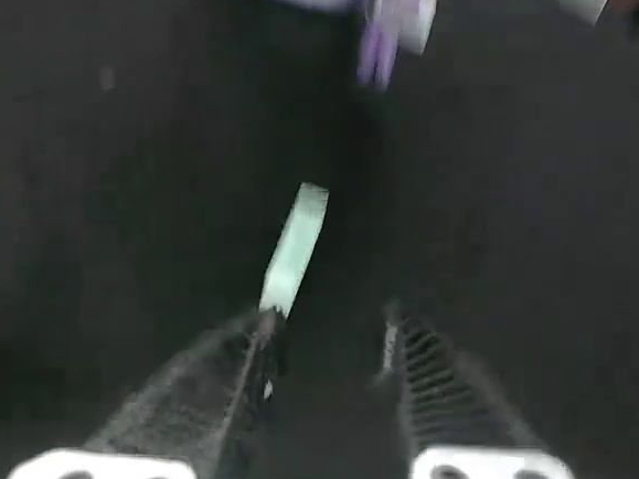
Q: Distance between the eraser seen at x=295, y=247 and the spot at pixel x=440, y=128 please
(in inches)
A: 4.7 inches
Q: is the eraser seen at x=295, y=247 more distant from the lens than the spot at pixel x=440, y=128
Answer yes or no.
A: no
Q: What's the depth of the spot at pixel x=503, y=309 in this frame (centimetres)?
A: 27.2 centimetres
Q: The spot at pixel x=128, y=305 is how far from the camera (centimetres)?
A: 25.5 centimetres
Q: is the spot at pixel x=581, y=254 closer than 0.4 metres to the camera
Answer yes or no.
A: yes
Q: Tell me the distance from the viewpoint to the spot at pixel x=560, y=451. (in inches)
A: 9.9 inches
